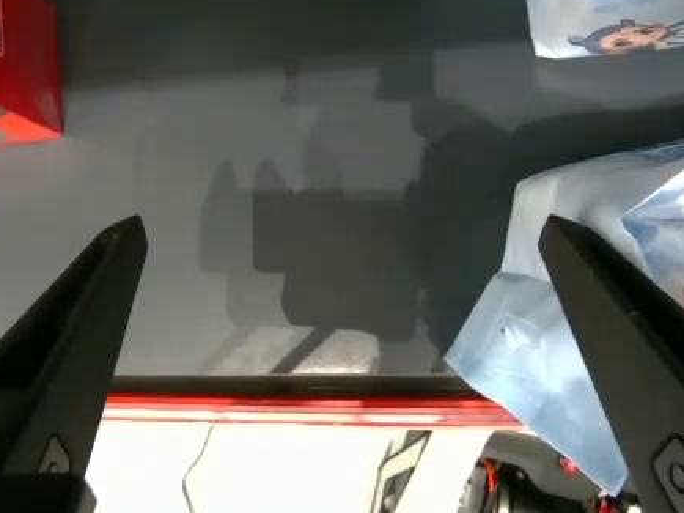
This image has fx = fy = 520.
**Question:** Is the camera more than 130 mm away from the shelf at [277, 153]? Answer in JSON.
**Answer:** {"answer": true}

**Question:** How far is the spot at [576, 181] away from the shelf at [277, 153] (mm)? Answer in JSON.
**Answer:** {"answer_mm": 121}

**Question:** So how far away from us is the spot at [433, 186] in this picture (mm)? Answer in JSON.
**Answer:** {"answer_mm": 211}

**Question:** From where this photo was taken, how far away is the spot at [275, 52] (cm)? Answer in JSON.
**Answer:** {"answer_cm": 21.8}

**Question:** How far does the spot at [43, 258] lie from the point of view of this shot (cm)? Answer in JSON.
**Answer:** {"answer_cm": 21.9}

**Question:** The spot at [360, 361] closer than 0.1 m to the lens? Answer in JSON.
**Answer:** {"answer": false}

